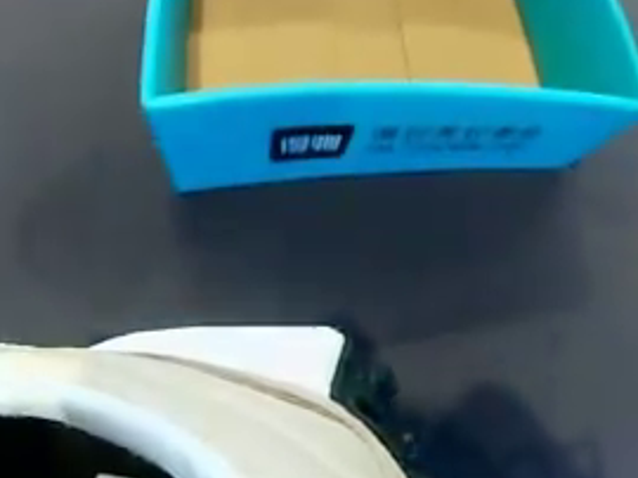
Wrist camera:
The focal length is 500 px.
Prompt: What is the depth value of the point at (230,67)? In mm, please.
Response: 433

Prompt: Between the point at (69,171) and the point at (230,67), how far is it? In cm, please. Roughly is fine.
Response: 17

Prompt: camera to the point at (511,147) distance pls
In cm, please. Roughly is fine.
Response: 39

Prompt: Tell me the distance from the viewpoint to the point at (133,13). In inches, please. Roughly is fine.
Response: 18

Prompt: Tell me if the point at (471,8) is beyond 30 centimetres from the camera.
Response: Yep.

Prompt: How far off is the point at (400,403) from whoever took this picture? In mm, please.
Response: 381

